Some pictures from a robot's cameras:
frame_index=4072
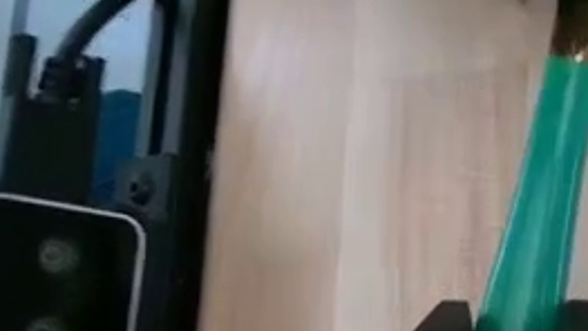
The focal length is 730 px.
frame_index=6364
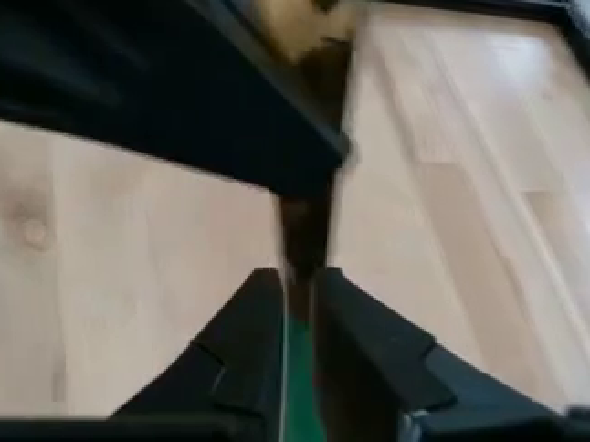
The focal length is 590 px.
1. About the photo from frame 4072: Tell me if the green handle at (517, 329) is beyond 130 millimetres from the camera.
nope
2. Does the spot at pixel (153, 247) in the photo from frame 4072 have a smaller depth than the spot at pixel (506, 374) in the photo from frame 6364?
yep
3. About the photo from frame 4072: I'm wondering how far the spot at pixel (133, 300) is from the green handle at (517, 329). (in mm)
119 millimetres
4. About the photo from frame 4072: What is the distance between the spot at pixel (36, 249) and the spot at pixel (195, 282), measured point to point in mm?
41 millimetres
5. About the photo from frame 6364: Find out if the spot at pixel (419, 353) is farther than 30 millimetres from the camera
yep
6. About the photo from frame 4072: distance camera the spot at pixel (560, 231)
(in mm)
103 millimetres
